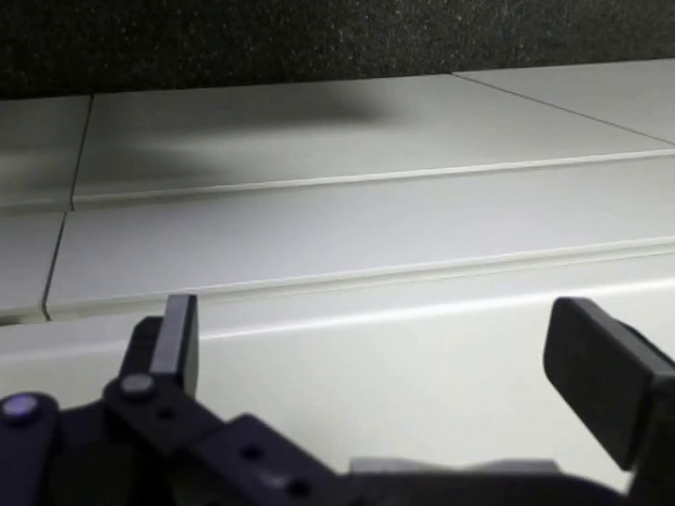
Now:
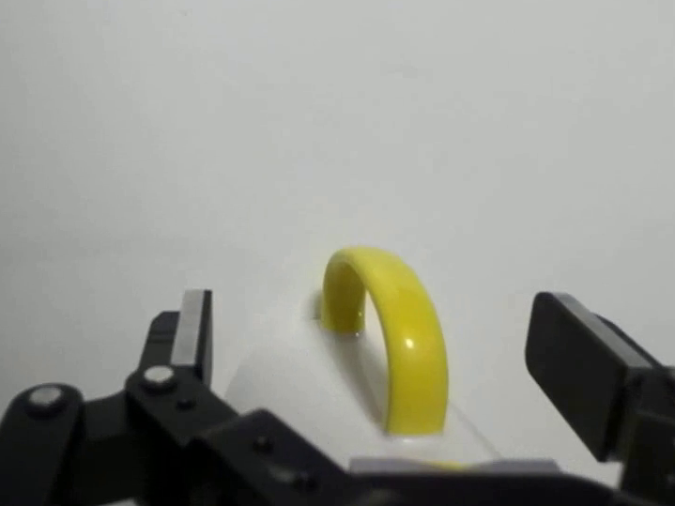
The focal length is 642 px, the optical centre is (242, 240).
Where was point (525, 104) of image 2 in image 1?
hidden
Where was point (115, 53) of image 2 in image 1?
[357, 410]
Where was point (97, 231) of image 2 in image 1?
hidden
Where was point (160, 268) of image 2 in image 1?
hidden
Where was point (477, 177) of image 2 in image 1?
[556, 428]
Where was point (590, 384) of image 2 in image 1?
on the gripper
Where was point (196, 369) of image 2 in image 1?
on the gripper
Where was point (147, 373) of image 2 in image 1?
on the gripper
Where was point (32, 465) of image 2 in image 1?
on the gripper
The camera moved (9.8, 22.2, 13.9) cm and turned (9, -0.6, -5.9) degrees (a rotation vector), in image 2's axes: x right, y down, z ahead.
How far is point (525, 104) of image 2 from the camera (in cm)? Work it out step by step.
Same point in image 1: hidden, so can't triangulate
Depth: about 23.3 cm
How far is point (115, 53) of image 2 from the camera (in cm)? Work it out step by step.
Same point in image 1: (357, 410)
Lens distortion: small
Corrected for the turn = (357, 410) rotated by (-9, 0.6, 5.9) degrees = (346, 536)
Parallax in y = 536 - 53 = 483 px
Pixels from centre = 536 - 240 = 296 px
Depth = (focal length * move down - pixels from centre * move ahead) / parallax = (642 * 22.2 - 296 * 13.9) / 483 = (14252.4 - 4114.4) / 483 = 10138 / 483 = 21.0 cm
